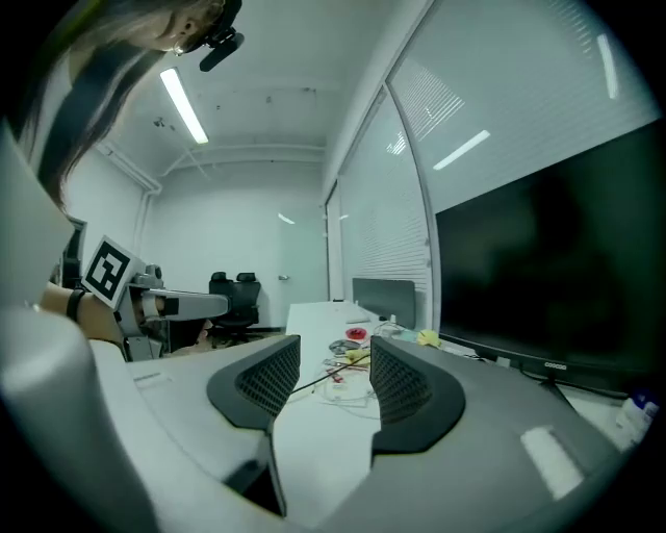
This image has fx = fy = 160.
Question: The point at [306, 384] is it farther from camera than the point at [211, 307]?
Answer: yes

Question: How much distance separates the camera from the point at [308, 234]? Round it. Say it as you would aloud.
Answer: two hundred seventy centimetres

Question: how far is the point at [430, 229] from the point at [292, 268] in real life
Round it. Say it as you would aloud.
Answer: two hundred thirty-one centimetres

Question: how far behind the point at [430, 229], depth-wise, is the point at [292, 268]? Round it. Say it as you would aloud.
Answer: two hundred one centimetres

Question: Report the point-to-point distance between the point at [254, 303] and the point at [254, 314]. Round it. Say it as you would aloud.
Answer: twenty-five centimetres

Question: What depth would a depth sensor at the camera report for the point at [254, 314]? Round it. Say it as you would aloud.
Answer: two hundred three centimetres

